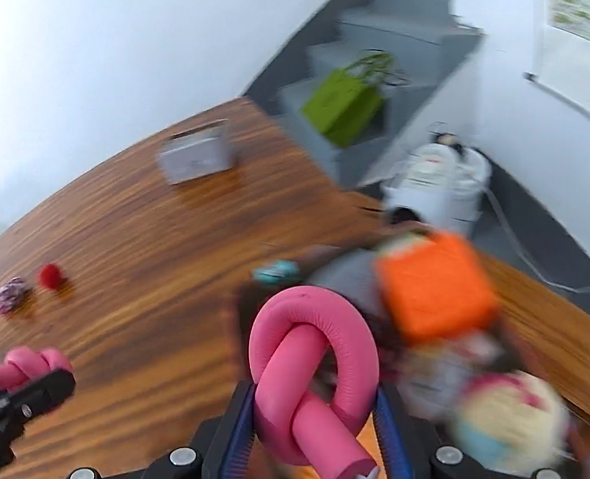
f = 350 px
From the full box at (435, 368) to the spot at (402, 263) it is 66 millimeters.
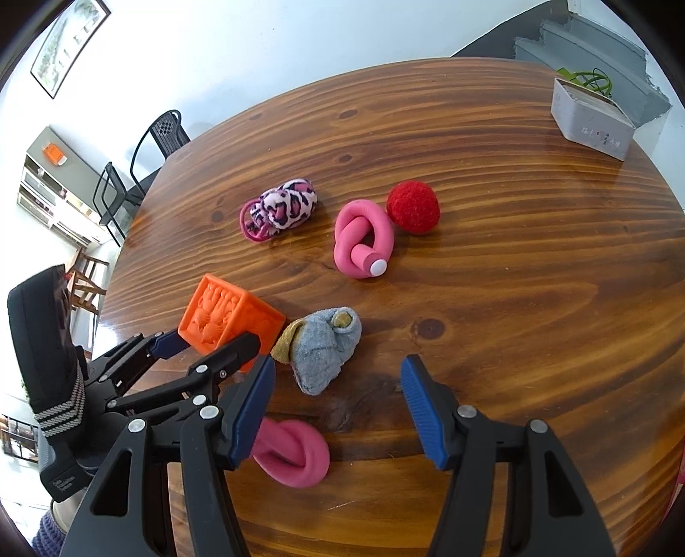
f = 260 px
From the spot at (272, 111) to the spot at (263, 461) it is 522 millimeters.
